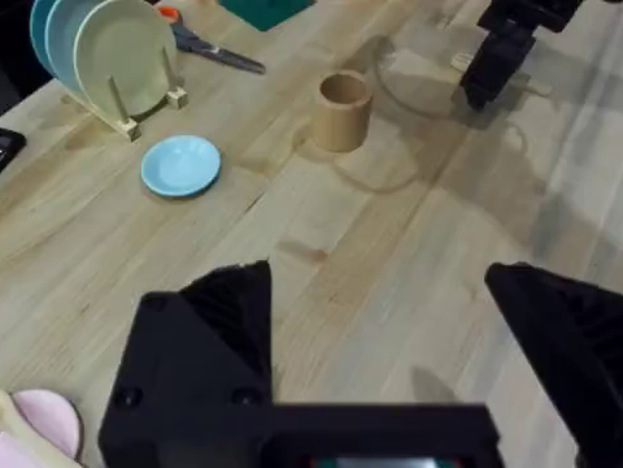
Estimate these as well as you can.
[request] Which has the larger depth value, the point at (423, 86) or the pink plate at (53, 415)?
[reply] the point at (423, 86)
